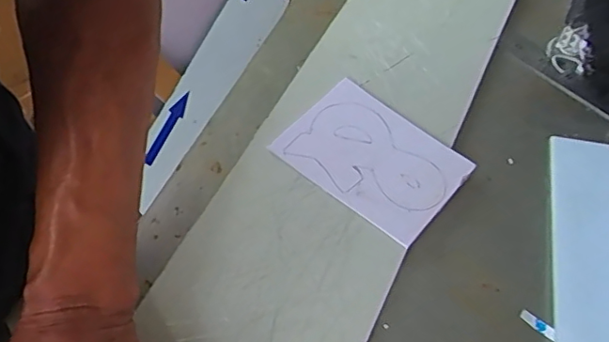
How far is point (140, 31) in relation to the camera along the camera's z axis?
0.969 feet

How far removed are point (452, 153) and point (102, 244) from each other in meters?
0.254

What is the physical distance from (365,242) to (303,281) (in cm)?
5.1

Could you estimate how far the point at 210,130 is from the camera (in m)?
0.429

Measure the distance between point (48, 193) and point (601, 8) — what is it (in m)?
0.442

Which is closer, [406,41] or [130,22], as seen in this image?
[130,22]

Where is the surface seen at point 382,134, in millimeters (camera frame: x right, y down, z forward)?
(59, -28, 418)

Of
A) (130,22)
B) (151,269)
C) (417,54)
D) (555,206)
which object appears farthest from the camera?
(417,54)

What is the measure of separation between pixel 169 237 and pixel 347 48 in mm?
217

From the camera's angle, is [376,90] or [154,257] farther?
[376,90]

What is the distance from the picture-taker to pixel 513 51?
0.486 m

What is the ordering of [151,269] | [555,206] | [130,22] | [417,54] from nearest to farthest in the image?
[130,22] < [151,269] < [555,206] < [417,54]

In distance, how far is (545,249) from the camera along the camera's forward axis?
0.387 m

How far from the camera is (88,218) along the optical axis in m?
0.284

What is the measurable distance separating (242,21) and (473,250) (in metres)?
1.267

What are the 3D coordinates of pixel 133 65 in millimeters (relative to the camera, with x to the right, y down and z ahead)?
(-92, -57, 297)

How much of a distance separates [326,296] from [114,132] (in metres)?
0.165

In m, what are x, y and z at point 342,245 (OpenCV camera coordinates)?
(0.026, 0.051, 0.373)

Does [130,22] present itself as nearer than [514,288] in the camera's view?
Yes

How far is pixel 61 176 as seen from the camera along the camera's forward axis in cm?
27.9

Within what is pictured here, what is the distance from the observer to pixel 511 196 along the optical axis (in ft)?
1.334

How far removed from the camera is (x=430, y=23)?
1.598 ft

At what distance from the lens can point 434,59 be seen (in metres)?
0.465
